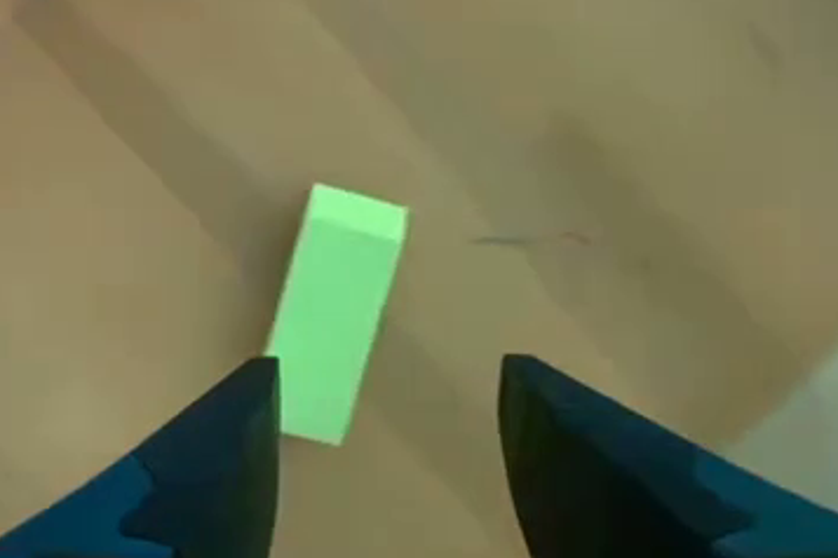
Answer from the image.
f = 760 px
**How far sideways, vertically and forward or back is the yellow-green eraser @ <350, 235> from the tool tip?**
Left: 0.2in, up: 0.3in, forward: 1.7in.

